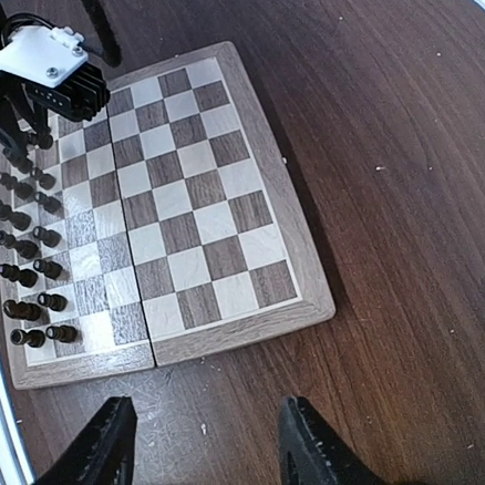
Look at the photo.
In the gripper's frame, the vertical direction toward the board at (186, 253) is down.
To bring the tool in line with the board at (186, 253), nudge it left.
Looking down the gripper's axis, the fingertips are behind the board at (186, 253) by 200 millimeters.
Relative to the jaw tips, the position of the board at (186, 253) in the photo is higher.
